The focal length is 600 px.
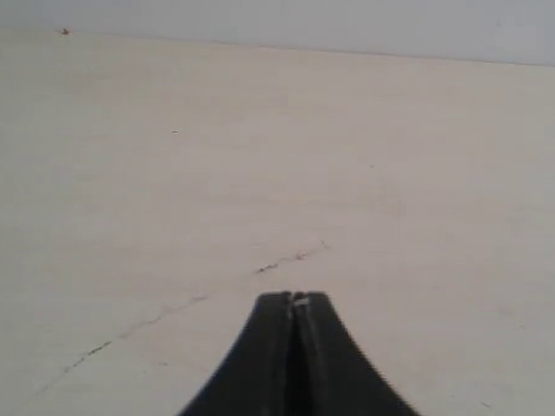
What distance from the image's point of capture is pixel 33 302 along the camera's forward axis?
1.149 feet

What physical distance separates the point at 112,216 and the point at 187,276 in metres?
0.078

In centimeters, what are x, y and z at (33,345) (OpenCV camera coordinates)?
(-12.9, 7.2, 32.8)

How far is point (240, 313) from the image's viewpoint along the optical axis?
1.146ft

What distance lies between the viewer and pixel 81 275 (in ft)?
1.201

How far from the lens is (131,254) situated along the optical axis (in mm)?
379

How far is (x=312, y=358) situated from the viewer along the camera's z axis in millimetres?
91

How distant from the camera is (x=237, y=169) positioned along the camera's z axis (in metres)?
0.462

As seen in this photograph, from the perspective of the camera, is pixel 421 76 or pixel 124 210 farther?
pixel 421 76

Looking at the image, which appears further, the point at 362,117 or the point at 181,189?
the point at 362,117

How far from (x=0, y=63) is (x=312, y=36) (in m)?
0.310

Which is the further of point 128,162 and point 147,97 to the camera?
point 147,97

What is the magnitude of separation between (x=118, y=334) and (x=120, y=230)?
83mm

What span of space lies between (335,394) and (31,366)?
0.278 m

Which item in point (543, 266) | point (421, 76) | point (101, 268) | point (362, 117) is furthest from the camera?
point (421, 76)

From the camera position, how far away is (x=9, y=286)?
1.178 ft

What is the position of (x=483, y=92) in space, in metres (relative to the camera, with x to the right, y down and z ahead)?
(0.202, -0.114, 0.589)

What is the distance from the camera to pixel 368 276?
1.238 feet

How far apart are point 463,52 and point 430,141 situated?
0.184 meters

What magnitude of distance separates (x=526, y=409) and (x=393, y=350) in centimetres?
7.0

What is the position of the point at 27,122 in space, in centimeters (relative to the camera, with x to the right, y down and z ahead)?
(-20.5, -7.1, 50.0)

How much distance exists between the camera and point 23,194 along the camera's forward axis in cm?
42.5

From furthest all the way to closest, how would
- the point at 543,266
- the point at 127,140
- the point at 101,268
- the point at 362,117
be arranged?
1. the point at 362,117
2. the point at 127,140
3. the point at 543,266
4. the point at 101,268
